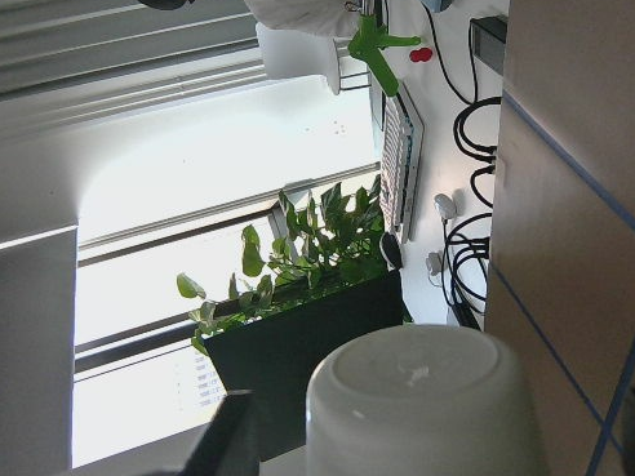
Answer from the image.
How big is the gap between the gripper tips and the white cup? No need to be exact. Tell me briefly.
About 0.03 m.
